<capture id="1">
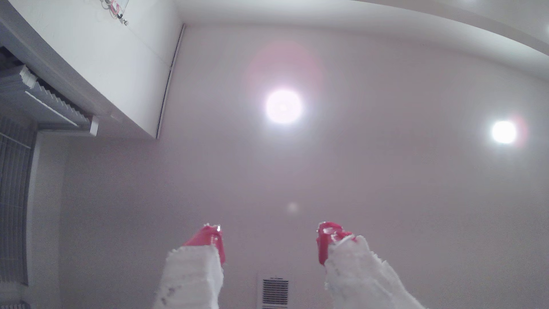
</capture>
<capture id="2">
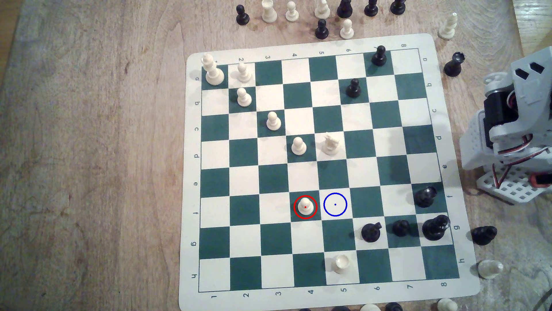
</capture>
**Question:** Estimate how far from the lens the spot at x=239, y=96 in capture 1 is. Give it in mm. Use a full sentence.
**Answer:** Seen from the camera, the spot at x=239, y=96 in capture 1 lies at a depth of 448 millimetres.

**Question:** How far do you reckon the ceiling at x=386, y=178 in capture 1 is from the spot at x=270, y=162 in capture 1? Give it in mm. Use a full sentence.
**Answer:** The ceiling at x=386, y=178 in capture 1 and the spot at x=270, y=162 in capture 1 are 147 millimetres apart.

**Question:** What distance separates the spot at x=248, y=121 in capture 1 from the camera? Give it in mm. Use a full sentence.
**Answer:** The z-distance from the camera to the spot at x=248, y=121 in capture 1 is 442 millimetres.

